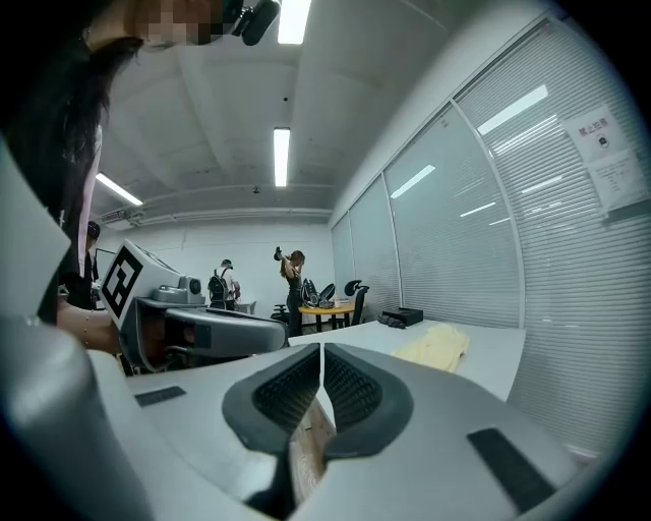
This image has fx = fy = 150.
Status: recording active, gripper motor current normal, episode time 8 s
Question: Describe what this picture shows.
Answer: A wide-angle view past a gripper's jaws shows a white-walled room with several people, a white table with a yellow cloth on it, and a row of windows covered by blinds.

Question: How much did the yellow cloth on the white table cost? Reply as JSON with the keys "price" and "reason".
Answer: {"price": null, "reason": "The photo doesn't show what the cloth cost."}

Question: The pants at (436, 345) closer than 0.9 metres to the lens? Return a boolean.
Answer: true

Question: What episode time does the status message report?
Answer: 8 s

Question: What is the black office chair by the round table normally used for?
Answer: Sitting on

